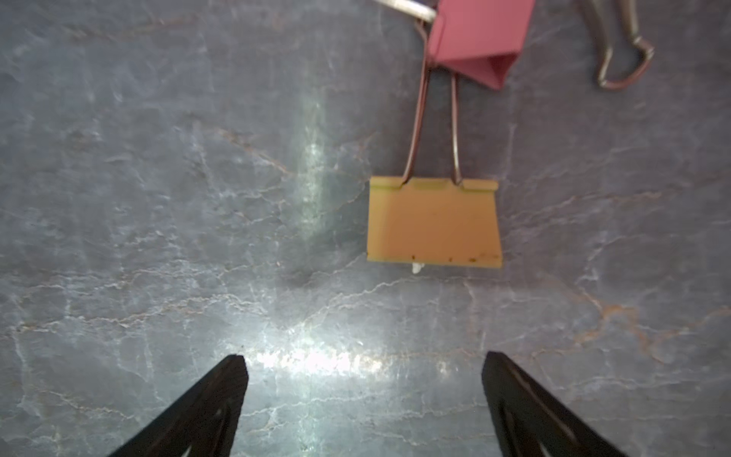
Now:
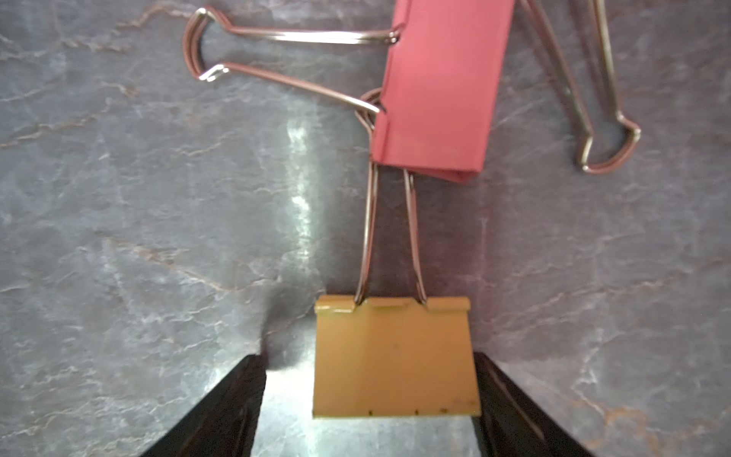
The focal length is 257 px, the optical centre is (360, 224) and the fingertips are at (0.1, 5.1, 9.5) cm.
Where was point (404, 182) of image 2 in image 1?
[449, 86]
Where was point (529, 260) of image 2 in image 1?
[548, 165]
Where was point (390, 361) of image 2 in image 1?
[430, 224]
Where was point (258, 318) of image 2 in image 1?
[315, 199]
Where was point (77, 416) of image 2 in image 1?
[158, 275]
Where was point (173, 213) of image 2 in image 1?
[253, 102]
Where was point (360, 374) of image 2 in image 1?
[406, 231]
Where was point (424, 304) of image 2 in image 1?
[459, 184]
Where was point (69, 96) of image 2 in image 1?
out of view
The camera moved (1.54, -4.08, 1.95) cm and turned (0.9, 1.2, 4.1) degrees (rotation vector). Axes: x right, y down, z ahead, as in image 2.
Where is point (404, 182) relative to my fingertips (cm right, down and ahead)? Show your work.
Same point in image 1: (449, 86)
Lens distortion: small, but non-square pixels can throw off triangulation
Estimated depth ≈ 9.2 cm
Right of the camera = (x - centre x) · depth / focal length = (404 - 360) · 9.2 / 257 = 1.6 cm
Down from the camera = (y - centre y) · depth / focal length = (182 - 224) · 9.2 / 257 = -1.5 cm
Offset = (right, down, depth) - fingertips = (1.6, -1.5, 9.2) - (0.1, 5.1, 9.5) = (1.5, -6.6, -0.3) cm
Would closing now pinch that exact spot? no
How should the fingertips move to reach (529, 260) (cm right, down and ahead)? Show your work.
Same point in image 1: (548, 165)
Lens distortion: small
With the camera's turn undone = (548, 165) rotated by (-0.9, -1.2, -4.1) degrees = (535, 157)
Disparity in y = 157 - 260 = -103 px
Pixels from centre = 157 - 224 = -67 px
Depth = (focal length · move down - pixels from centre · move ahead) / disparity = (257 · (-4.08) - (-67) · 1.95) / (-103) = (-1048.56 - (-130.65)) / (-103) = -917.91 / (-103) = 8.9 cm
Right of the camera = (x - centre x) · depth / focal length = (529 - 360) · 8.9 / 257 = 5.9 cm
Down from the camera = (y - centre y) · depth / focal length = (260 - 224) · 8.9 / 257 = 1.2 cm
Offset = (right, down, depth) - fingertips = (5.9, 1.2, 8.9) - (0.1, 5.1, 9.5) = (5.8, -3.9, -0.6) cm
Would closing now pinch that exact spot? no
